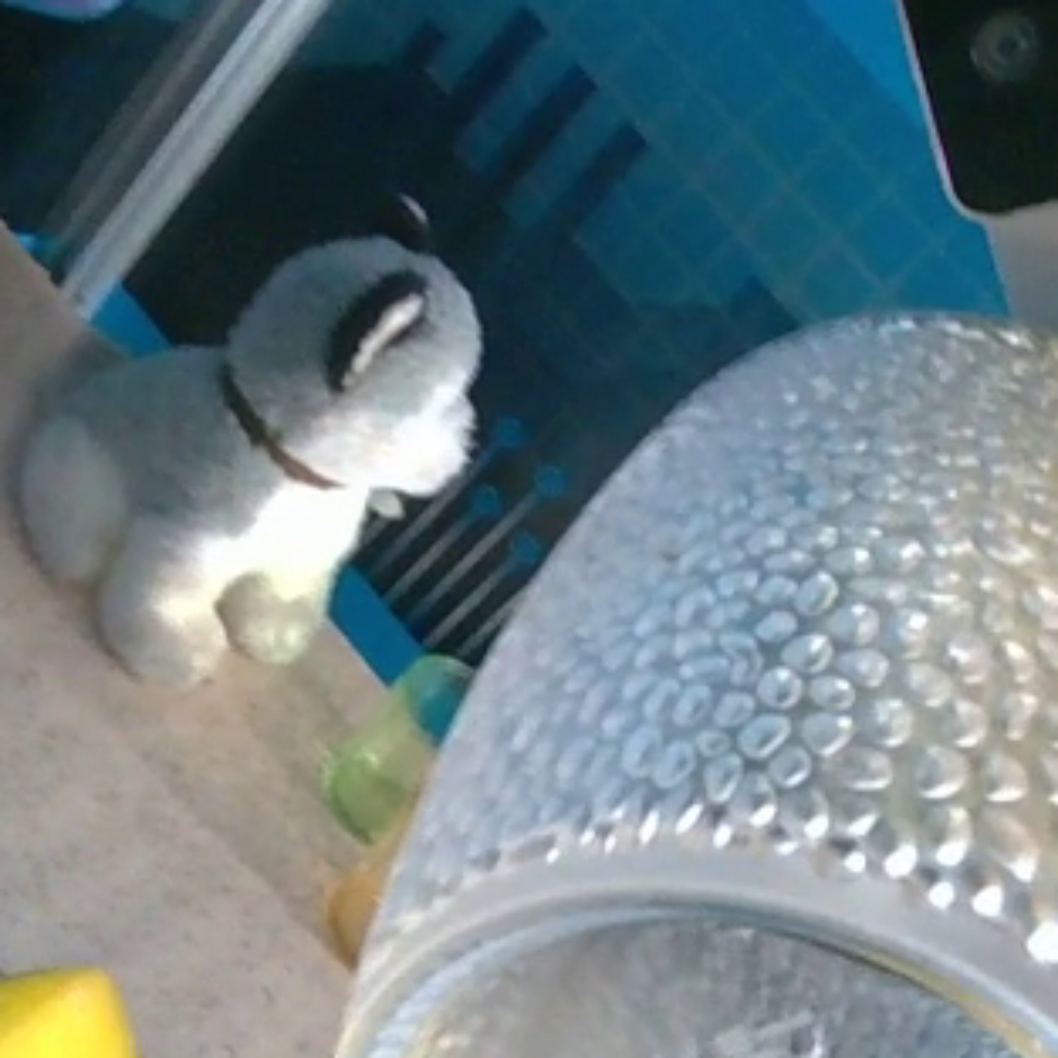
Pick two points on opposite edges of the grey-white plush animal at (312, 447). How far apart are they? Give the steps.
Physical size ≈ 22.3 cm
Endpoints: (45, 573), (479, 369)
Size in the image = √((479 - 45)² + (573 - 369)²) = 480 px
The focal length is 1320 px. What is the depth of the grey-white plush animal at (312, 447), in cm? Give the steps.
Depth = focal length × physical size / size in the image = 1320 × 22.3 / 480 = 61.3 cm
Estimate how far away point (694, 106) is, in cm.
68.7
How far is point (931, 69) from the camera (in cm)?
16.7
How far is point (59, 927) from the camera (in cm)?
49.4
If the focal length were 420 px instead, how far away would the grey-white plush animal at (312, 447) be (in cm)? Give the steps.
Depth = focal length × physical size / size in the image = 420 × 22.3 / 480 = 19.5 cm
